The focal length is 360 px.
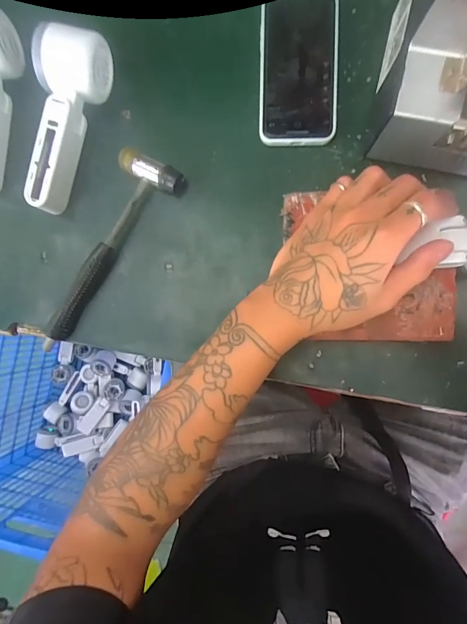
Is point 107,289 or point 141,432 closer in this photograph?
point 141,432

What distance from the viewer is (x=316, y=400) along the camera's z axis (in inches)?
21.39

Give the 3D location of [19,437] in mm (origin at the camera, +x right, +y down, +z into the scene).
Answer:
(-597, 352, 1009)

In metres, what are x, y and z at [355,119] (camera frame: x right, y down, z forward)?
(0.120, -0.190, 0.356)

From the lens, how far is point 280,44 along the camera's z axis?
13.92 inches

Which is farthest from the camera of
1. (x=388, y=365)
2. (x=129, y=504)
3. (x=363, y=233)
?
(x=388, y=365)

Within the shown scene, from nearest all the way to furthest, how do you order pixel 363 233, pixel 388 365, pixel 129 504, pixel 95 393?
1. pixel 363 233
2. pixel 129 504
3. pixel 388 365
4. pixel 95 393

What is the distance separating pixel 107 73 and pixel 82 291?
0.707 feet

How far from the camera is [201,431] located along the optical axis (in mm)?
280

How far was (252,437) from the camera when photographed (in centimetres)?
47.9

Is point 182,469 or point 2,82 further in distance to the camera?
point 2,82

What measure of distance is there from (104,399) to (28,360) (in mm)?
228

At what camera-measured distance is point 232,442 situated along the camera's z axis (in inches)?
18.97

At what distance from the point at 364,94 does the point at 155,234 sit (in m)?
0.249

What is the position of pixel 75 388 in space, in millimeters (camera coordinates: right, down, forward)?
(-471, 226, 1073)

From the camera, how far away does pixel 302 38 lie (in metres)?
0.352

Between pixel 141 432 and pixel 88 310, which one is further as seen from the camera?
pixel 88 310

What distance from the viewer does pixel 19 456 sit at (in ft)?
3.339

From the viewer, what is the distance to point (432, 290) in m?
0.309

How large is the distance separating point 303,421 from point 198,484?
22.0cm

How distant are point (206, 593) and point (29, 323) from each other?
0.292 metres

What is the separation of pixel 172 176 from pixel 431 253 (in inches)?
9.33

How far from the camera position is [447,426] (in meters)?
0.479
